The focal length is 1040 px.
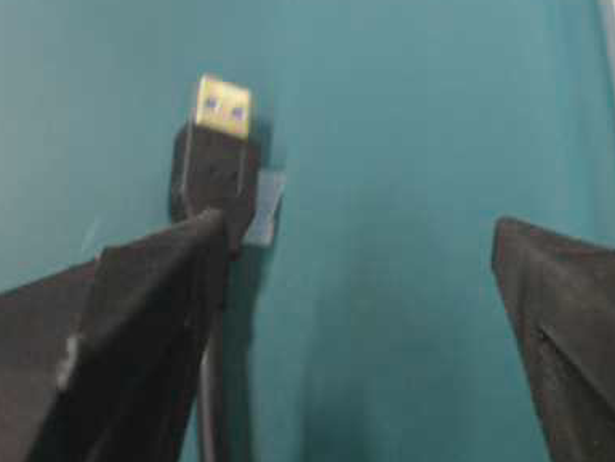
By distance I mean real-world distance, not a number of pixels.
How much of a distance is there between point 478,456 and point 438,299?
1.24 inches

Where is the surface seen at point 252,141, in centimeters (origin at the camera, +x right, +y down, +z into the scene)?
(-1.1, -1.8, 21.3)

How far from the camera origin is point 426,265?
205 millimetres

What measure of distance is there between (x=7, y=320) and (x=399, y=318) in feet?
0.377

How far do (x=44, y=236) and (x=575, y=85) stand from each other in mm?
119

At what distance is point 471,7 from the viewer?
0.242 m

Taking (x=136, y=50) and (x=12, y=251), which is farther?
(x=136, y=50)

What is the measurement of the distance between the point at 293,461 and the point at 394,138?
0.242ft

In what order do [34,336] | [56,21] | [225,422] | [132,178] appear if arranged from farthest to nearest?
1. [56,21]
2. [132,178]
3. [225,422]
4. [34,336]

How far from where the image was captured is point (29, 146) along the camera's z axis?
0.216 m

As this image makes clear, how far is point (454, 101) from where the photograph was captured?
0.227 metres

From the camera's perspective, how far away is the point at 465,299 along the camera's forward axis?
20.1 centimetres

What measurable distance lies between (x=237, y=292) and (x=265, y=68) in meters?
0.056

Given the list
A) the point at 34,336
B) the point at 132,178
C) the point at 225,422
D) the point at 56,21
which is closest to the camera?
the point at 34,336

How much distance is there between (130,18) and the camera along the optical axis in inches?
9.30

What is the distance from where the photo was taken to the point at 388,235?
20.8 centimetres

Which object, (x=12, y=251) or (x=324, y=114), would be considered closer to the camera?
(x=12, y=251)

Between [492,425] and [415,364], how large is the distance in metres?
0.018

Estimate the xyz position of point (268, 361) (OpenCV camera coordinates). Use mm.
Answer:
(-7, 24, 193)

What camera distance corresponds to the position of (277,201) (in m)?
0.212

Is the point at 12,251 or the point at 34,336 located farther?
the point at 12,251

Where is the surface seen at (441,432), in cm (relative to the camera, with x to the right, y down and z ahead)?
(2.4, 3.6, 18.7)

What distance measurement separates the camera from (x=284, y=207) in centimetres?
21.1
